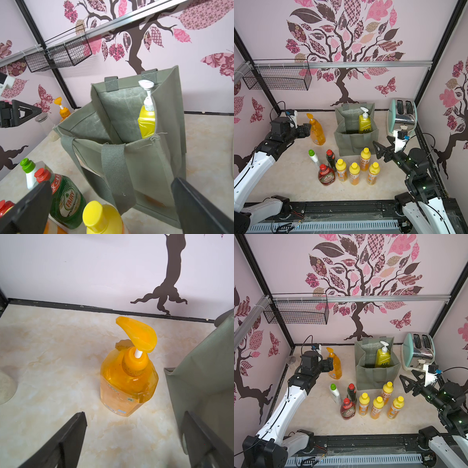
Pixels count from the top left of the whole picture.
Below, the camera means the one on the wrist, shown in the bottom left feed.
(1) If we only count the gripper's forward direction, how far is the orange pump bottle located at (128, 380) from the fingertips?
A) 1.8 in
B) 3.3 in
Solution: B
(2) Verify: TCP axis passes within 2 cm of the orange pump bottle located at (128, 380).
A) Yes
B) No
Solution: B
